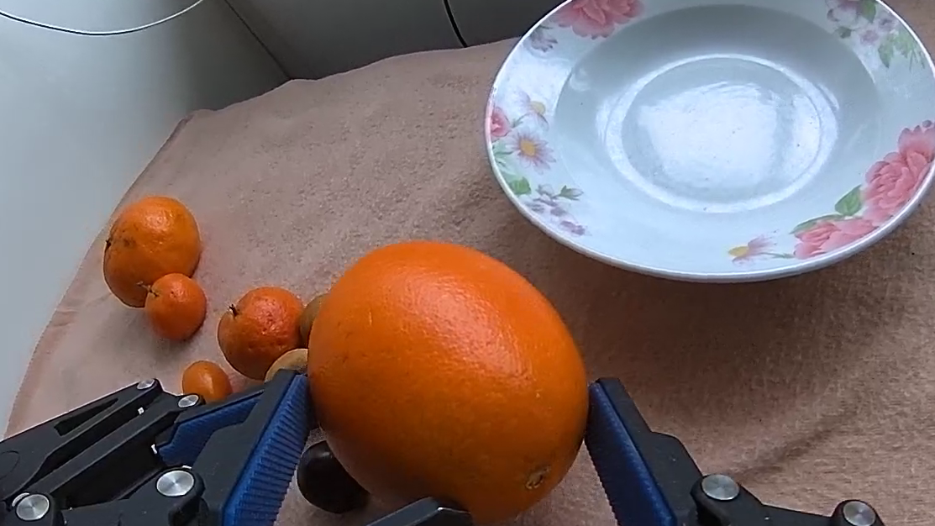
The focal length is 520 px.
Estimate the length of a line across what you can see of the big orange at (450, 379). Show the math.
Physical size ≈ 6.5 cm
Edges: (306, 343), (587, 414)
Size in pixels = √((587 − 306)² + (414 − 343)²) = 290 px
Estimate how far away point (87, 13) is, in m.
0.376
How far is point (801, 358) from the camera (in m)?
0.121
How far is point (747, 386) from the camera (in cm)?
12.6
